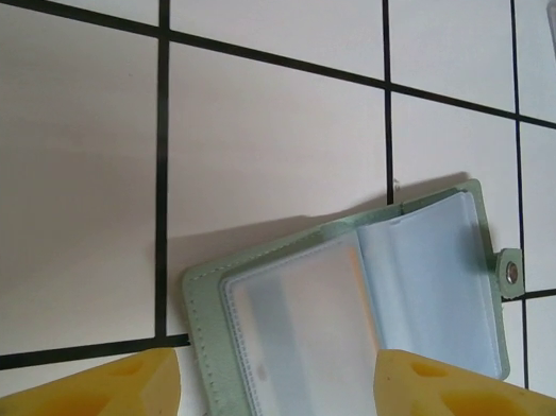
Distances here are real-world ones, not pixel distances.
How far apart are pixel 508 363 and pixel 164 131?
206mm

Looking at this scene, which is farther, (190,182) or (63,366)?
(190,182)

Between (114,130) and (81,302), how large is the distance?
0.053 m

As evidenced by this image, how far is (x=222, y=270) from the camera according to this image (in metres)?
0.142

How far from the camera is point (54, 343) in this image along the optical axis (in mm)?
116

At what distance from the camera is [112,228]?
126mm

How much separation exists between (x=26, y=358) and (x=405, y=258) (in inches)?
5.72

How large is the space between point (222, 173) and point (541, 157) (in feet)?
0.669

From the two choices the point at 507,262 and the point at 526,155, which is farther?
the point at 526,155

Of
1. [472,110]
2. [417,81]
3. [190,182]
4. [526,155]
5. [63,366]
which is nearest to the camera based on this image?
[63,366]

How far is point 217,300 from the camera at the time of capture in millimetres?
140

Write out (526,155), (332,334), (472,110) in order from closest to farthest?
(332,334), (472,110), (526,155)

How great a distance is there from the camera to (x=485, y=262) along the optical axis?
0.211 m

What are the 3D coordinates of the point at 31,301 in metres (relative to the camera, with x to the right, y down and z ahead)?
(-0.068, 0.026, 0.113)

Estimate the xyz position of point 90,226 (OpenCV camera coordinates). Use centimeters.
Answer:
(-5.5, 0.5, 12.3)

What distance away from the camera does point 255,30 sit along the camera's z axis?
0.511ft

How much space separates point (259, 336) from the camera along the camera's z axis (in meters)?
0.147

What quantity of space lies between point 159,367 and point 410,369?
0.155 feet

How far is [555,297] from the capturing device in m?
0.247

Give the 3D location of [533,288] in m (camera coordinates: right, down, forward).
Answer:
(0.144, 0.045, 0.236)

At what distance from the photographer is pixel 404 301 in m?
0.183

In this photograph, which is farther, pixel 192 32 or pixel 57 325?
pixel 192 32

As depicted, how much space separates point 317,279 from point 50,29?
4.75 inches
